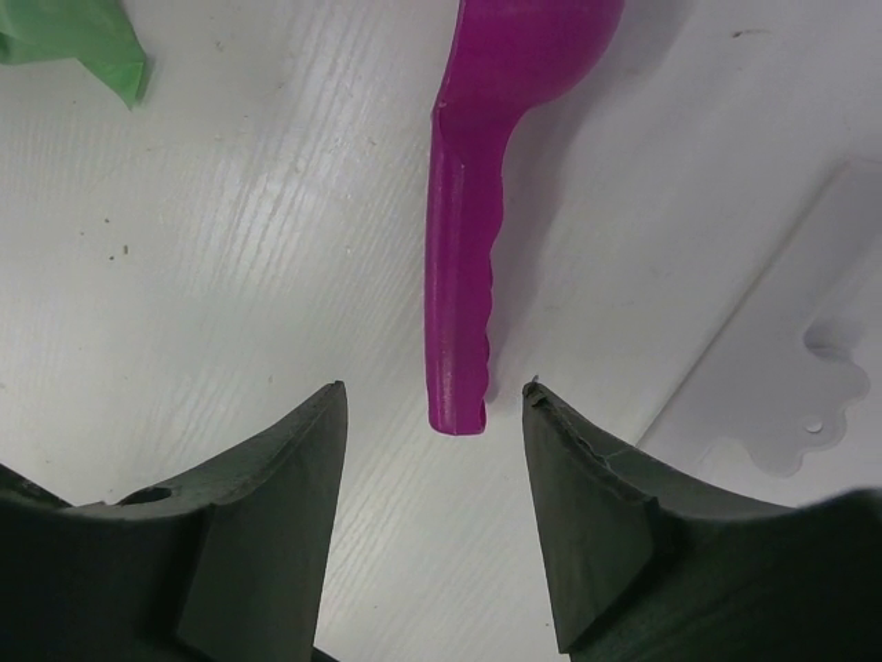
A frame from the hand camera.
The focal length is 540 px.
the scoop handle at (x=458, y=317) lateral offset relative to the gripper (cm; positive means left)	-0.8
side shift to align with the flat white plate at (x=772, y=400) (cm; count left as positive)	-11.4
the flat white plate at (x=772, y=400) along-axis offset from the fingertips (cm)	1.4
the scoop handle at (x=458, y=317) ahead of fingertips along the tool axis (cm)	3.5
